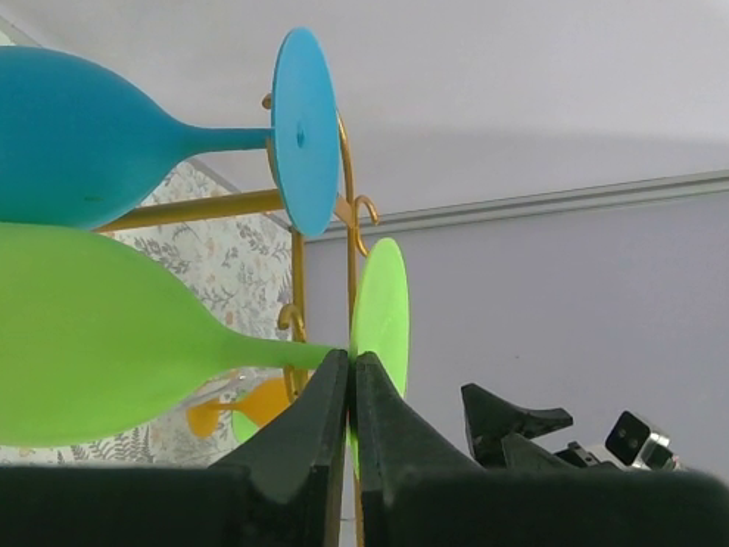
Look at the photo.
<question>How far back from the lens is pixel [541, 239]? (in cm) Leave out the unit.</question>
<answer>97.6</answer>
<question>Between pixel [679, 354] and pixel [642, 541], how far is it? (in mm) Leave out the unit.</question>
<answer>970</answer>
